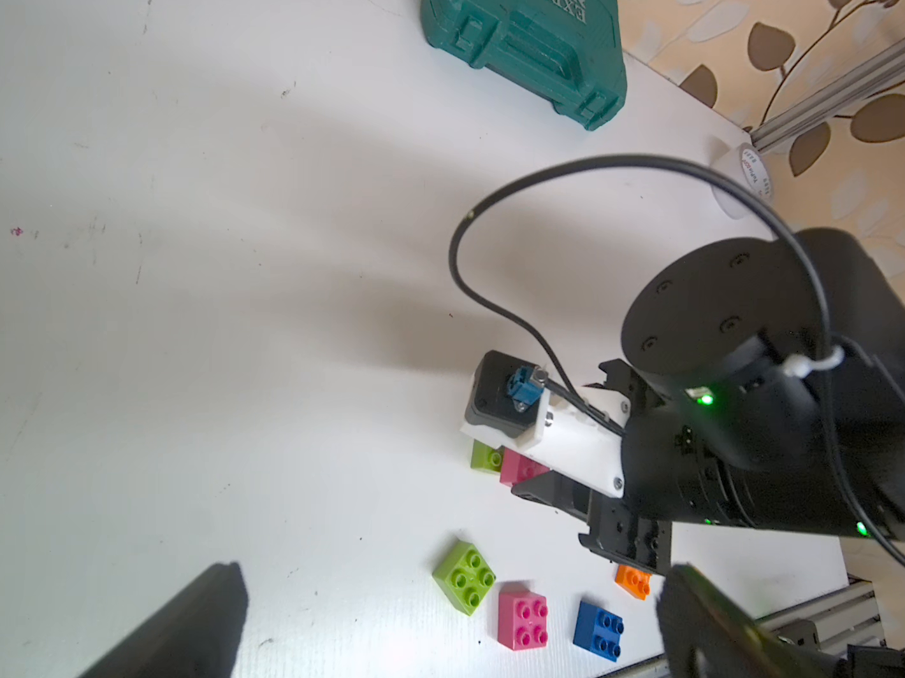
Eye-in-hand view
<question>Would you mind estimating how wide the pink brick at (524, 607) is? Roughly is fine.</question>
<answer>4 cm</answer>
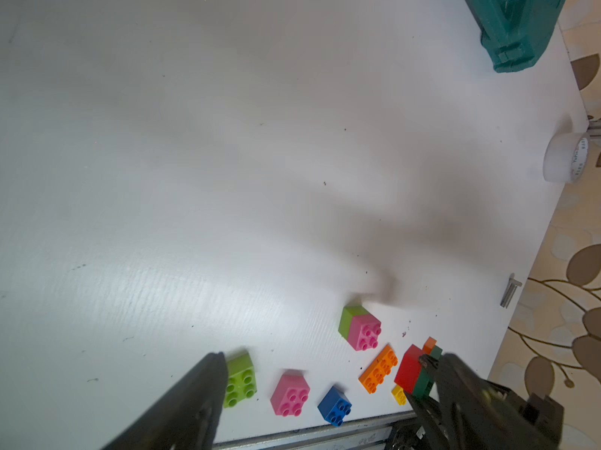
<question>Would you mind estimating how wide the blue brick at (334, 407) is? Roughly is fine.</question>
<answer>4 cm</answer>
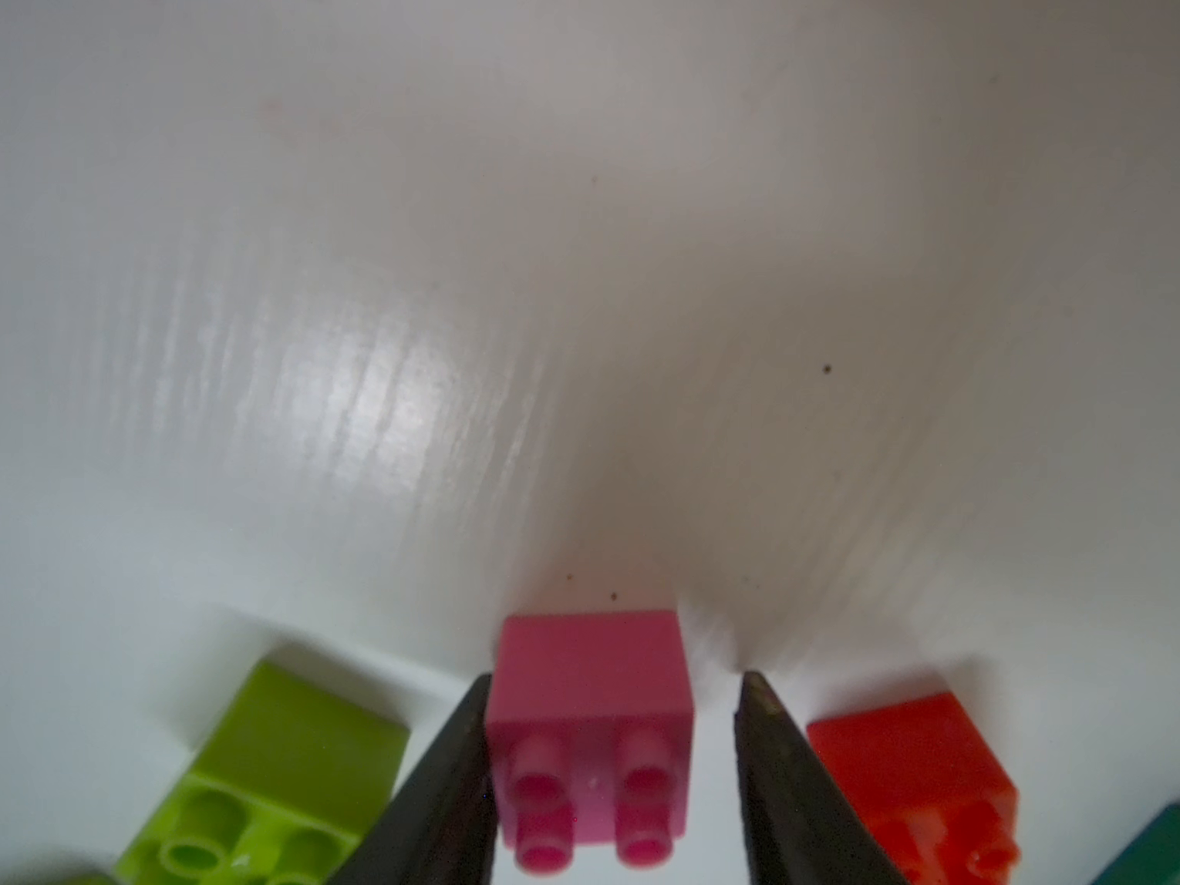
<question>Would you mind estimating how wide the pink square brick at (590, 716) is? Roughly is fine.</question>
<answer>3 cm</answer>
